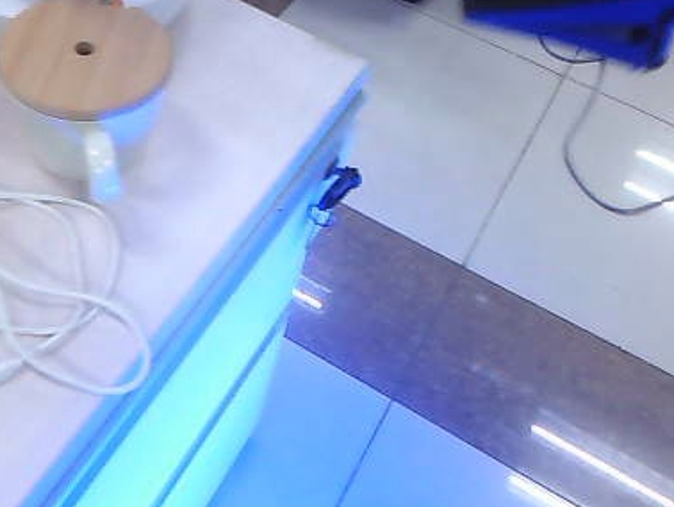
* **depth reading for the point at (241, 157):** 0.55 m
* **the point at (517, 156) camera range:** 1.67 m
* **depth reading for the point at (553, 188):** 1.64 m
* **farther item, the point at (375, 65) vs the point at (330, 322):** the point at (375, 65)
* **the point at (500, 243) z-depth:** 1.53 m
